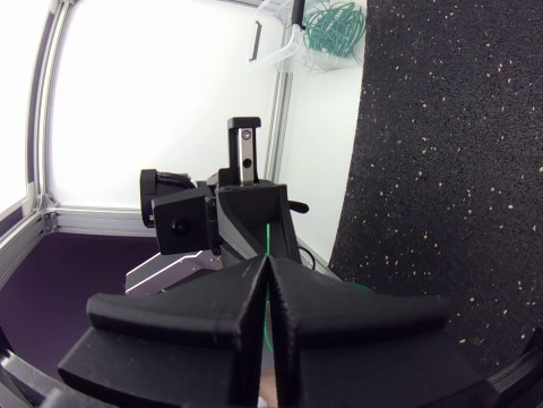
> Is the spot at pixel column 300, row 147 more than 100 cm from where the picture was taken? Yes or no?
no
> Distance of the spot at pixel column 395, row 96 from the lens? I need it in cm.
The camera is 35.9 cm from the spot at pixel column 395, row 96.
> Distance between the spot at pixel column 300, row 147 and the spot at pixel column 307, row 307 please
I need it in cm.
It comes to 67.0 cm.
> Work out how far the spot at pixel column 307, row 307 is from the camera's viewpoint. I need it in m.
Roughly 0.049 m from the viewpoint.
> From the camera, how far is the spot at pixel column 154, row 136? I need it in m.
Approximately 0.679 m.
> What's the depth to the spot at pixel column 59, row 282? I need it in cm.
Maybe 129.4 cm.
